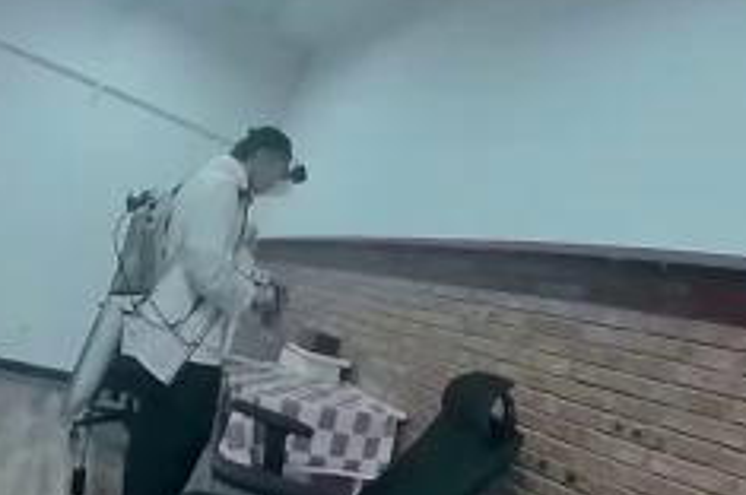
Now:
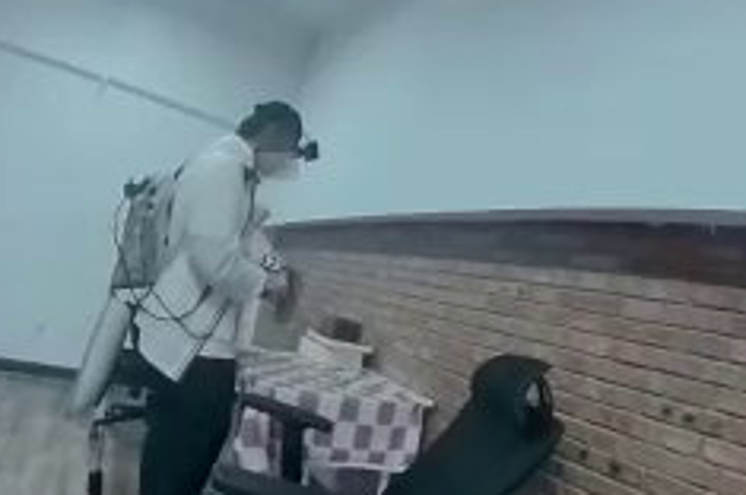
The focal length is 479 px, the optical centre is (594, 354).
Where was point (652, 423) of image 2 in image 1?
[605, 437]
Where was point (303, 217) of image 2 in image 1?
[286, 233]
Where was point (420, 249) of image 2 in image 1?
[399, 270]
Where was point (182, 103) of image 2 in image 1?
[174, 113]
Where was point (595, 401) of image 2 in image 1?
[554, 417]
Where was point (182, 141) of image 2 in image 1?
[175, 152]
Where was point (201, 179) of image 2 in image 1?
[199, 196]
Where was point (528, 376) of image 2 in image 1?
[494, 392]
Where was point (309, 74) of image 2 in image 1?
[298, 93]
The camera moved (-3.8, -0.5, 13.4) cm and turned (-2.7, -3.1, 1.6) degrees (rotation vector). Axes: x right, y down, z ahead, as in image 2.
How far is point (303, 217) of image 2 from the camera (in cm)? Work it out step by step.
Match in image 1: (286, 233)
Lens distortion: too large to triangulate
Depth ~ 259.4 cm
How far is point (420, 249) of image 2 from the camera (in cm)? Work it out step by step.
Match in image 1: (399, 270)
Lens distortion: too large to triangulate
Depth ~ 193.3 cm
